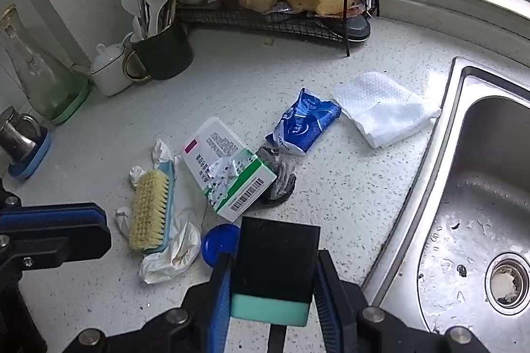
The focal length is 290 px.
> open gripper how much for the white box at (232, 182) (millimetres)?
58 millimetres
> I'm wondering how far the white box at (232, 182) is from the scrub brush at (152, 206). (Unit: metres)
0.101 metres
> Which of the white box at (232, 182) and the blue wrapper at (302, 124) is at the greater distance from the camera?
The blue wrapper
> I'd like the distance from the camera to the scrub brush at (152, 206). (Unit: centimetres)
28.5 centimetres
